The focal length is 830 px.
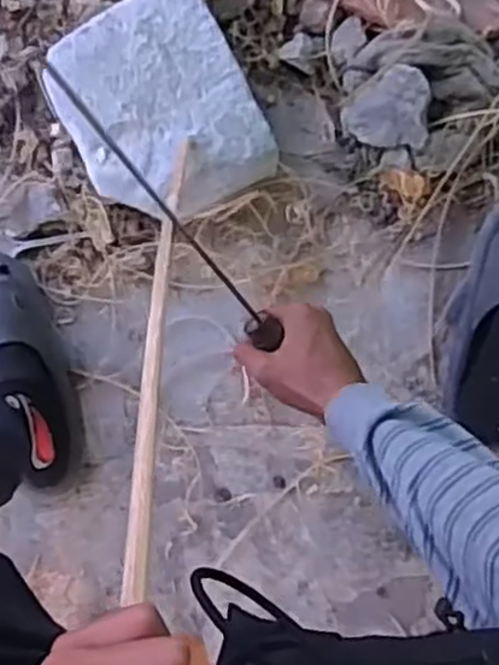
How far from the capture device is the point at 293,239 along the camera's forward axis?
0.978 metres

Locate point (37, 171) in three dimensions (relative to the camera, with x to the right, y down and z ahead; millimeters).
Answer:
(-248, -185, 966)

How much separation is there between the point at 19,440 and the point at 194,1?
1.638ft

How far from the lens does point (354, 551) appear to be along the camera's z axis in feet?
3.077

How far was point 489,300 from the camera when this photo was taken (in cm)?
90.5

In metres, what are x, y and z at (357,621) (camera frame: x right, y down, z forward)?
(0.120, 0.327, 0.930)

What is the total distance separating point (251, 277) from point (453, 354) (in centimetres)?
24.2

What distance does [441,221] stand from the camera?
994mm

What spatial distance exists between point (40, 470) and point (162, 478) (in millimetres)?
142

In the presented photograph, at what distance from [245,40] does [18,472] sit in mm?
570

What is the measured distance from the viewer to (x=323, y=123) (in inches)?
39.57

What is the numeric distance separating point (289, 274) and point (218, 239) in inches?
3.58

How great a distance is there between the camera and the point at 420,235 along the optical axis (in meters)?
0.984

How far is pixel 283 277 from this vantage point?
0.965m

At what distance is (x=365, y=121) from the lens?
0.962 metres

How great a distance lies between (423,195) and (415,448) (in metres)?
0.445

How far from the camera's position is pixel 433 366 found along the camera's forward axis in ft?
3.187

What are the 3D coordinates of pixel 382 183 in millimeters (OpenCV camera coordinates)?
(151, -169, 988)
